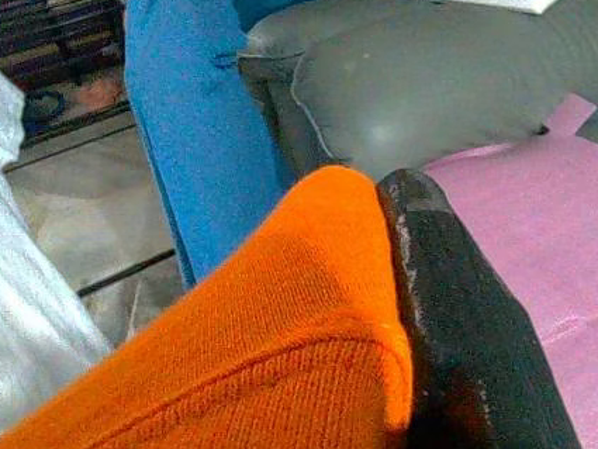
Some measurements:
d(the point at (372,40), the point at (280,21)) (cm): 17.8
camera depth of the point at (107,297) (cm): 123.8
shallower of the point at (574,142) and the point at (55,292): point at (574,142)
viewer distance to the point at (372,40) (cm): 75.6
